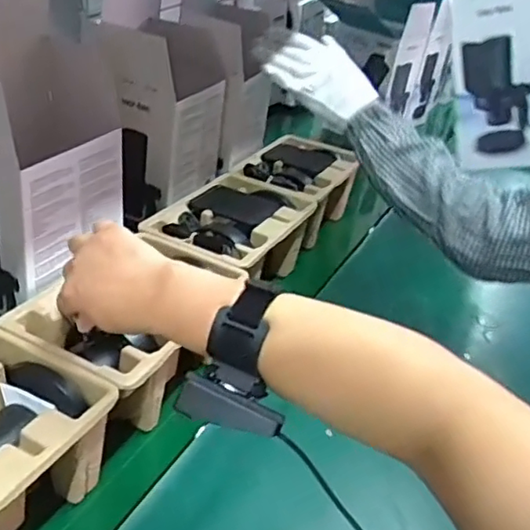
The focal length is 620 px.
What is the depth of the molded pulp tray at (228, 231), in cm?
81.2
